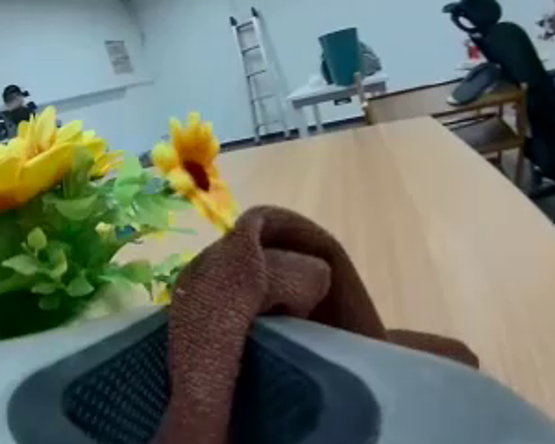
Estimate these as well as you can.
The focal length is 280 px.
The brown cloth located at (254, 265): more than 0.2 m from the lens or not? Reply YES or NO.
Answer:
NO
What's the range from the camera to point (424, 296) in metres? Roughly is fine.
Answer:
0.2
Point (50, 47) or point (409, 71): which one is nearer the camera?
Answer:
point (50, 47)
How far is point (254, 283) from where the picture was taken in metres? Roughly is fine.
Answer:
0.1
